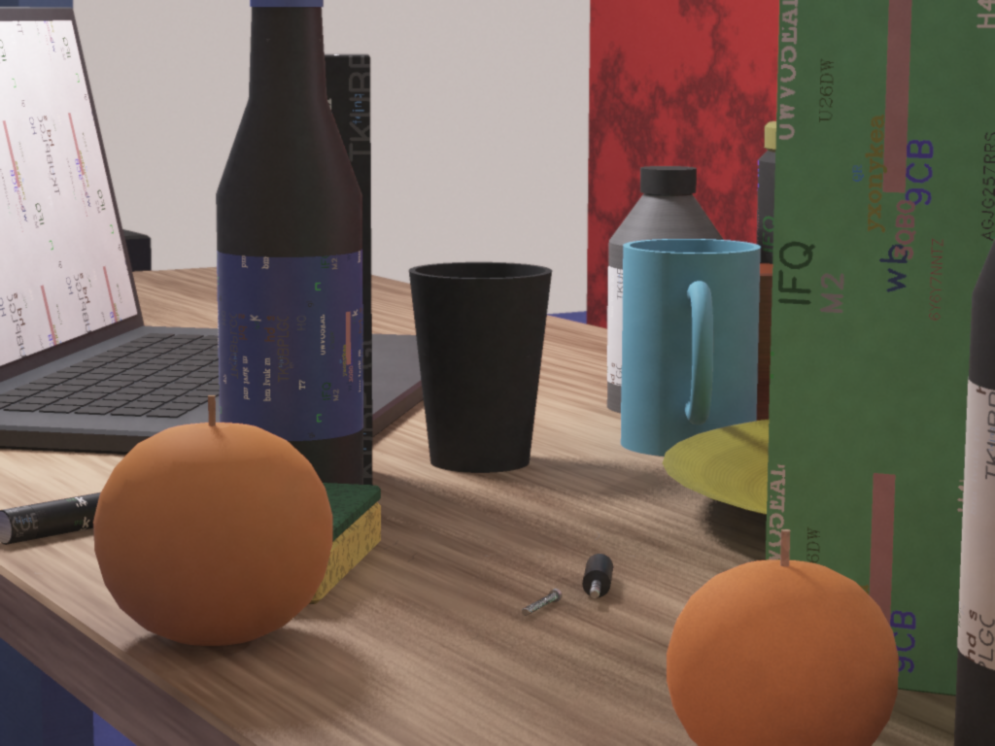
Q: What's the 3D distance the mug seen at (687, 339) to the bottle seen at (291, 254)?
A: The Euclidean distance from the mug seen at (687, 339) to the bottle seen at (291, 254) measures 9.6 inches.
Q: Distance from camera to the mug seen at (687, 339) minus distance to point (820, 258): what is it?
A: How much farther the mug seen at (687, 339) is than point (820, 258) from the camera: 14.1 inches.
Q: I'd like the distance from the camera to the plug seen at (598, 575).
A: The depth of the plug seen at (598, 575) is 31.4 inches.
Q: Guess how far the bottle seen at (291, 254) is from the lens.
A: From where the picture was taken, the bottle seen at (291, 254) is about 34.3 inches away.
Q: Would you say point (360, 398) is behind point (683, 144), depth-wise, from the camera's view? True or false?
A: False
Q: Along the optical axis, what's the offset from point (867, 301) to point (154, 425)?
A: Depth-wise, point (154, 425) exceeds point (867, 301) by 15.1 inches.
